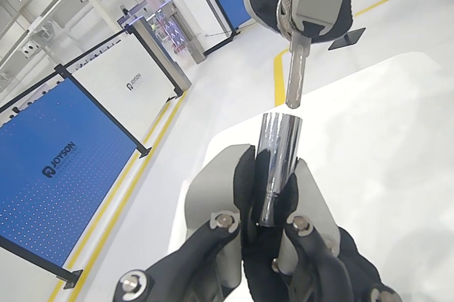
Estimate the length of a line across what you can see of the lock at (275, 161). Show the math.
True size ~ 5.1 cm
Edge pixels: (266, 226), (283, 113)
Size in pixels = sqrt((283 - 266)**2 + (226 - 113)**2) = 114 px
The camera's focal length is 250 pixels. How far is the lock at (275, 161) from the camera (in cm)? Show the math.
Distance = focal length * true size / size in pixels = 250 * 5.1 / 114 = 11.2 cm
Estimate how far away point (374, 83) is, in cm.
54.6
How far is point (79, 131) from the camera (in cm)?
222.2
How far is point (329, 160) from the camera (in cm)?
45.9
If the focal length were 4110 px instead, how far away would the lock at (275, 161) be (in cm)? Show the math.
Distance = focal length * true size / size in pixels = 4110 * 5.1 / 114 = 183.9 cm
